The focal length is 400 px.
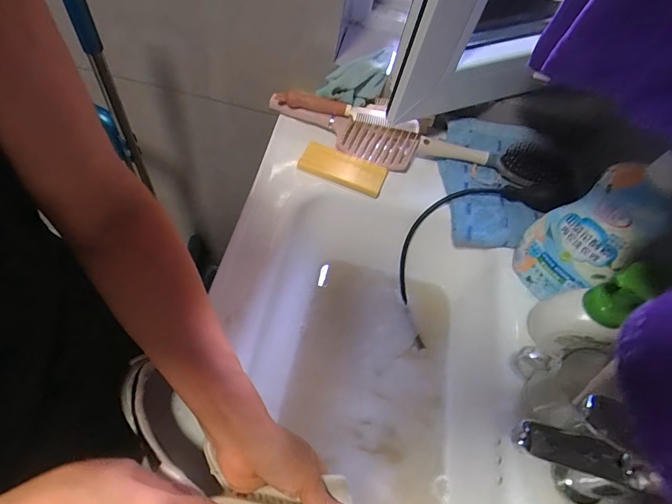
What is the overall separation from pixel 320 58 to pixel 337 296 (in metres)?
0.425

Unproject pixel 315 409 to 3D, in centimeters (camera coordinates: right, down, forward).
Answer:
(-3.0, 22.0, 55.0)

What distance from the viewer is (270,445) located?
0.976ft

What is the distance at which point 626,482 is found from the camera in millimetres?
364

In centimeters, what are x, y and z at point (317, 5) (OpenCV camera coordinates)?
(-3.0, -38.2, 61.5)

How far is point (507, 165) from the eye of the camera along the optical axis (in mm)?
673

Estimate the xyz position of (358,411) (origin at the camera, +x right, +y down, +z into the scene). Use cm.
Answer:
(2.9, 22.1, 55.1)

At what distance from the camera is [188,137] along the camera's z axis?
943 millimetres

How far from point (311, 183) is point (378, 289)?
0.210 meters

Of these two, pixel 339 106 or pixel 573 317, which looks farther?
pixel 339 106

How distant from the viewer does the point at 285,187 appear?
0.662m

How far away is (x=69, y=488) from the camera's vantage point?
0.753 ft

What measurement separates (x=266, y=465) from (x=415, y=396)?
32.1 cm

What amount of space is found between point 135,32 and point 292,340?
0.613 m

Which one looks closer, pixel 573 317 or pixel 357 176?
pixel 573 317

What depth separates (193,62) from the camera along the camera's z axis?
769 mm

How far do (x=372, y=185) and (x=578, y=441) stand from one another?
41.4 centimetres

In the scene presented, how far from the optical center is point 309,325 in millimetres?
602

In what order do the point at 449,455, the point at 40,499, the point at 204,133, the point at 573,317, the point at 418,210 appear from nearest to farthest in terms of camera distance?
1. the point at 40,499
2. the point at 573,317
3. the point at 449,455
4. the point at 418,210
5. the point at 204,133

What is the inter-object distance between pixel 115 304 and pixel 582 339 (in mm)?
487

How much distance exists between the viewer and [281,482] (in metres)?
0.299

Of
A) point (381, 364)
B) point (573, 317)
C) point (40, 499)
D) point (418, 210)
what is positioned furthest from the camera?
point (418, 210)
